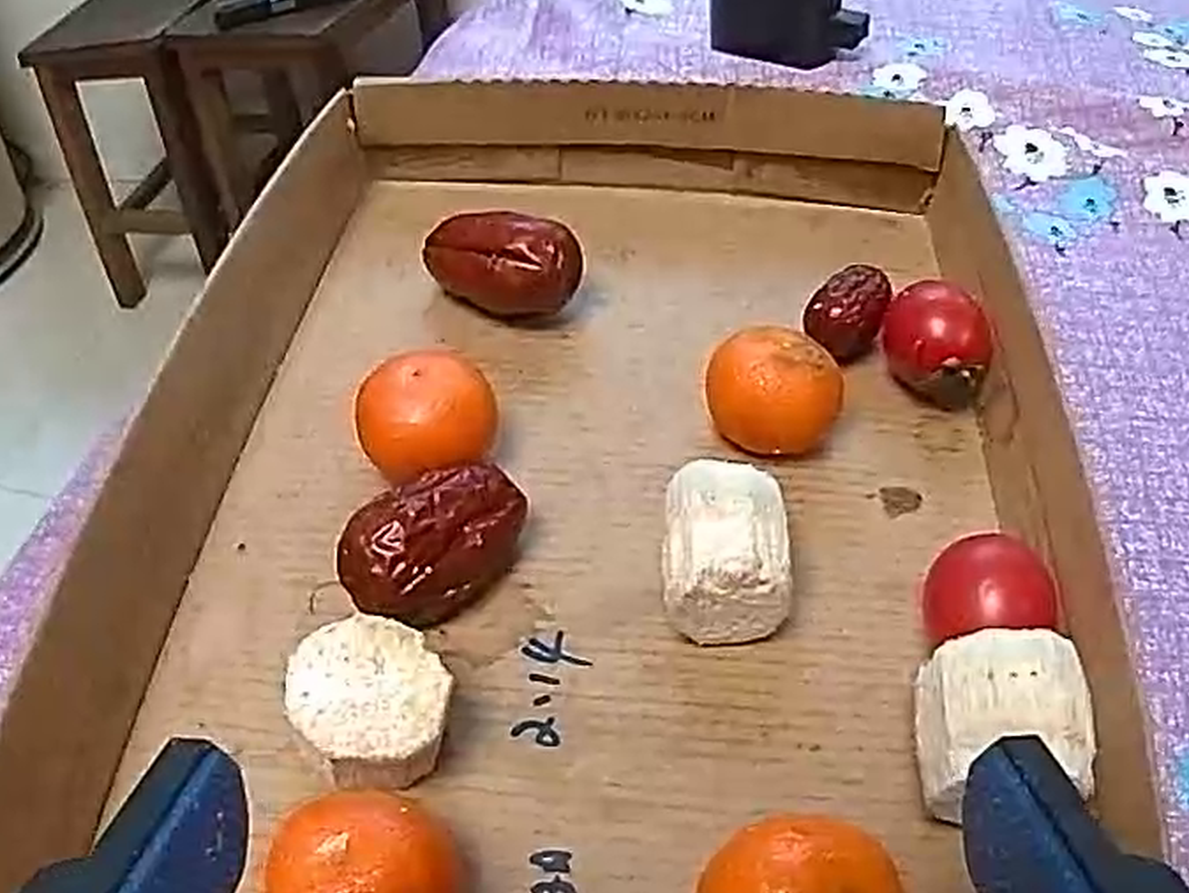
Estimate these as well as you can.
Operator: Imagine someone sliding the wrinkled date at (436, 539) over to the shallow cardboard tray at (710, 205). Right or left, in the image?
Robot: Right
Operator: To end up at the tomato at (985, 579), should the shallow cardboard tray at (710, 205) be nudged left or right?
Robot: Right
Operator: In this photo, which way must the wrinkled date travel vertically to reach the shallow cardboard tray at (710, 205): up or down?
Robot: Up
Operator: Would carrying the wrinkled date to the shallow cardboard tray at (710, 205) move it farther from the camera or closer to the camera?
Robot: Farther
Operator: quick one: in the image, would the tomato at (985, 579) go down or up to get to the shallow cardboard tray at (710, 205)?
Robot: Up
